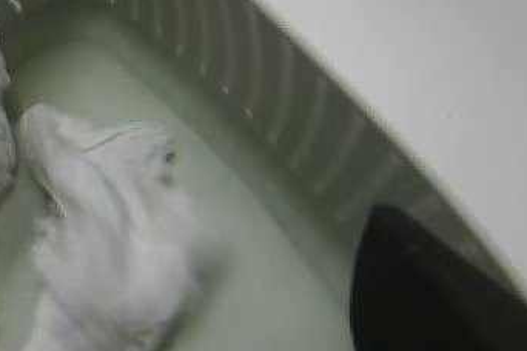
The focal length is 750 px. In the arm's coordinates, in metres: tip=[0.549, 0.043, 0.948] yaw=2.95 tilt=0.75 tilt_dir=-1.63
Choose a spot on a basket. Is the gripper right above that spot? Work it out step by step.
Basket: pixel (120, 26)
Where the gripper would land: (209, 323)
Offset right in the picture ≈ -0.035 m
Offset up in the picture ≈ 0.122 m
Picture right, in the arm's axes = (cos(yaw), sin(yaw)) = (cos(2.95), sin(2.95)) = (-0.982, 0.190)
Picture up, in the arm's axes = (-sin(yaw), cos(yaw)) = (-0.190, -0.982)
Move = offset right × picture right + offset up × picture up = -0.035 × (-0.982, 0.190) + 0.122 × (-0.190, -0.982) = (0.011, -0.126) m
Target = tip + move = (0.549, 0.043) + (0.011, -0.126) = (0.560, -0.083) m
Distance to move = √(0.011² + (-0.126)²) = 0.126 m
Lined up (within 0.02 m)? 0.126 ≥ 0.02, so no
